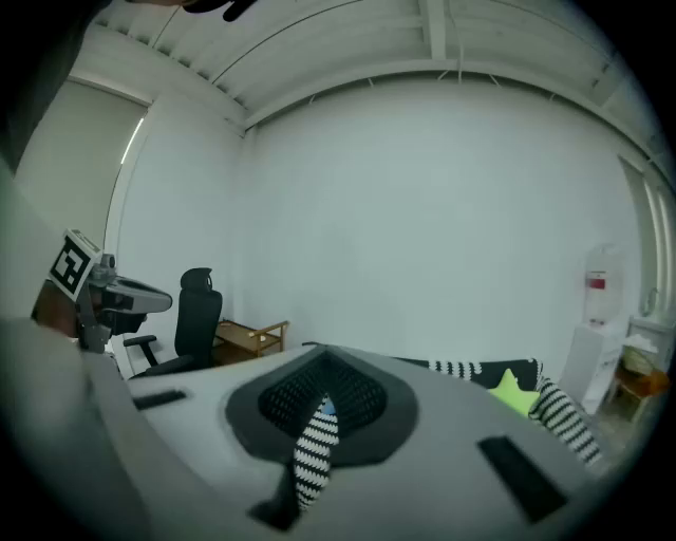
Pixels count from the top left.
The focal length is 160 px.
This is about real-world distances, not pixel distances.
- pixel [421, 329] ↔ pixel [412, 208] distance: 69 centimeters
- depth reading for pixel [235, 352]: 116 centimeters
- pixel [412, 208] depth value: 84 centimeters
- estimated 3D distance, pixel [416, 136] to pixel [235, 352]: 213 centimeters
